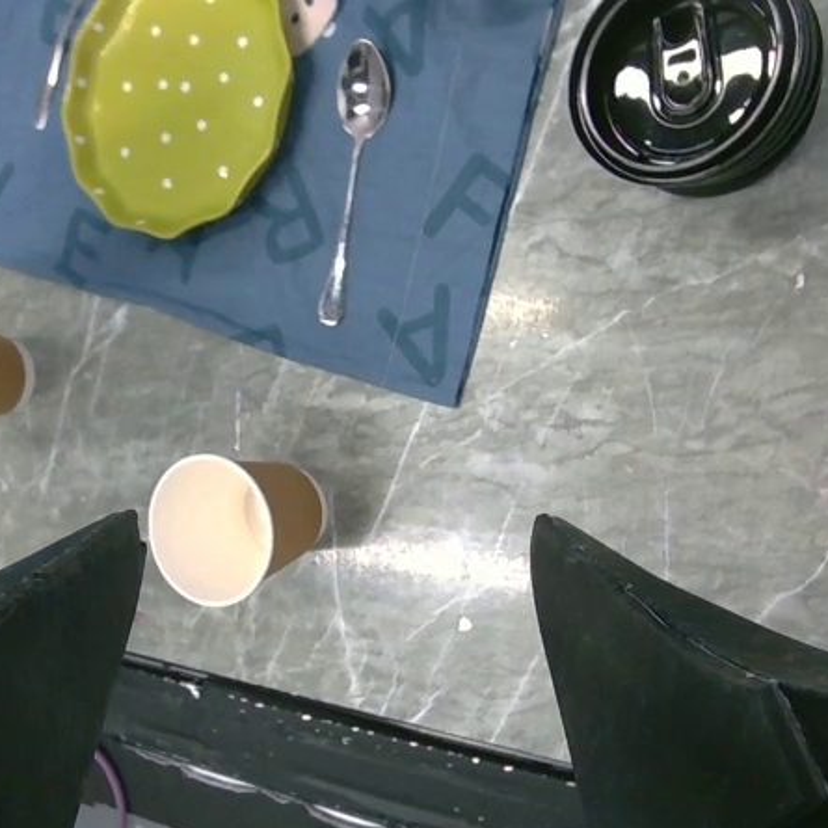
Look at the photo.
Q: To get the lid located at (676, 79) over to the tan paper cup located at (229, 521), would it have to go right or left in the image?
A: Left.
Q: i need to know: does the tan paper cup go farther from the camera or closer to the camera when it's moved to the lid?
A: Closer.
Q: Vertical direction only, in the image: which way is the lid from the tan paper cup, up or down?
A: Up.
